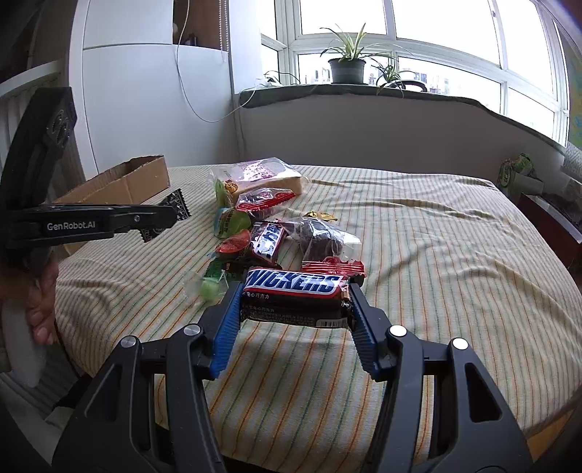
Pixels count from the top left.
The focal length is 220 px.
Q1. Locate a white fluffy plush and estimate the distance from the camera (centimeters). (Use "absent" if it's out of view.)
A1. absent

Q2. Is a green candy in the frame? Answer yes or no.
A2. Yes

